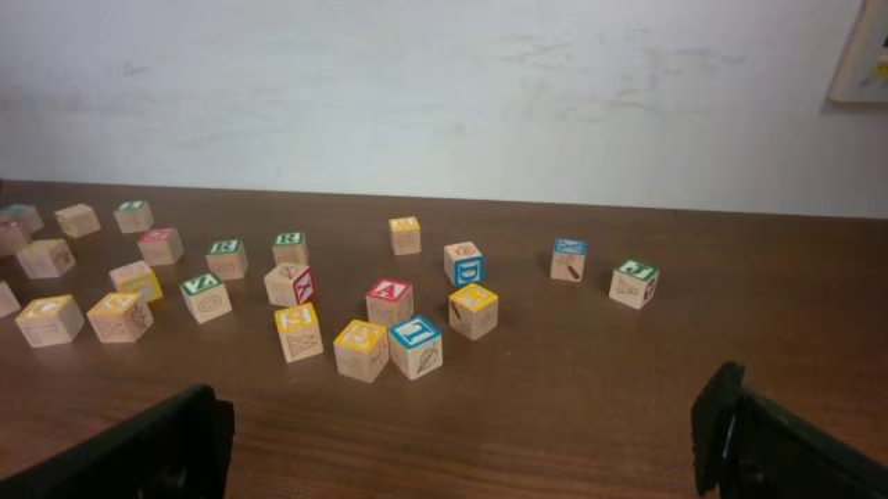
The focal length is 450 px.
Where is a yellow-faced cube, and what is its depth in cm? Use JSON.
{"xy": [50, 318], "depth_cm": 37.2}
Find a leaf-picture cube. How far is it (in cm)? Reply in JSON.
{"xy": [121, 319], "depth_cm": 37.2}
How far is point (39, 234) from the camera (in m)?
0.570
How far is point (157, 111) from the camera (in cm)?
65.3
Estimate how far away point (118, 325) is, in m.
0.374
